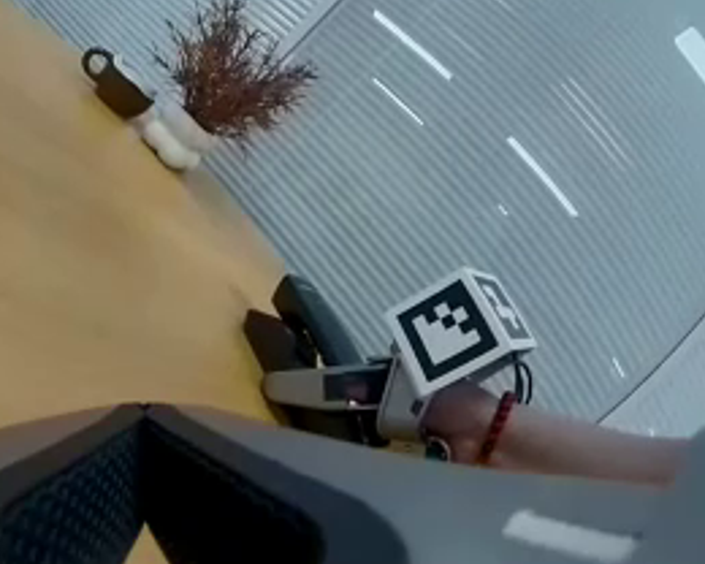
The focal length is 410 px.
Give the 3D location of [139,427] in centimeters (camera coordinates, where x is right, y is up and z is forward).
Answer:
(-5.0, -3.9, 9.3)

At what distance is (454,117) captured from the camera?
2.733 ft

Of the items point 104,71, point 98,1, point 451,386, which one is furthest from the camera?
point 98,1

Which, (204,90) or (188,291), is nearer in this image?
(188,291)

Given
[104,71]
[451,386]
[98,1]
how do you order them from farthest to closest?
[98,1] > [104,71] > [451,386]

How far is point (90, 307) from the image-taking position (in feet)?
0.712

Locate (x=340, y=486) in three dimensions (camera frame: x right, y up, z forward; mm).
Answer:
(0, -39, 81)

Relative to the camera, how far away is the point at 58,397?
0.527 feet

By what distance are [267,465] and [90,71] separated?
0.688 meters

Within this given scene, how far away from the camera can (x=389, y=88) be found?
32.43 inches

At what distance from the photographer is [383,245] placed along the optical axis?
2.806ft

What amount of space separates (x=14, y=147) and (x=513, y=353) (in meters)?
0.397

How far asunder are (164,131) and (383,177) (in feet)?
1.503

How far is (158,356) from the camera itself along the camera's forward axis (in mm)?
255

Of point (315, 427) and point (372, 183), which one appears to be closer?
point (315, 427)

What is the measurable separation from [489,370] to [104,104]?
58.8cm

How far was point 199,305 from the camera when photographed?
35.1cm

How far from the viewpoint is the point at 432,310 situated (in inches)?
12.06

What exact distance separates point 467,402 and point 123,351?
0.780 ft

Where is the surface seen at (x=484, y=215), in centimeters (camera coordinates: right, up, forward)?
(25.8, 12.1, 85.2)

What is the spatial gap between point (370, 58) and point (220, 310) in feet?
2.208

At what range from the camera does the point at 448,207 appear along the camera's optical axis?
85.0cm

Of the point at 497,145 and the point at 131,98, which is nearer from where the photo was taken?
the point at 131,98
